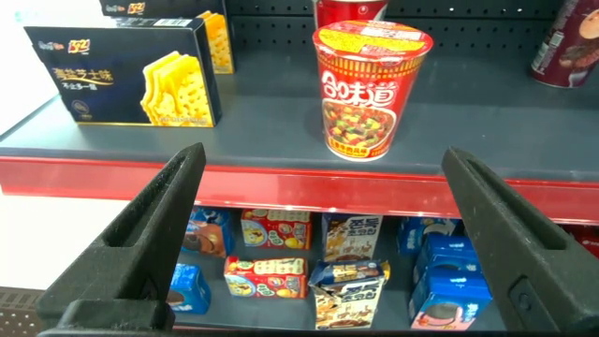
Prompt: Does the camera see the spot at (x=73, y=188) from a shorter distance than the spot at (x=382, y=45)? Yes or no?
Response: no

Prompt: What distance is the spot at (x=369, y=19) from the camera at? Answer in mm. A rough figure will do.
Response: 338

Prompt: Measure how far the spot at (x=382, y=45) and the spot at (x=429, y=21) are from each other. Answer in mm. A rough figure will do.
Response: 296

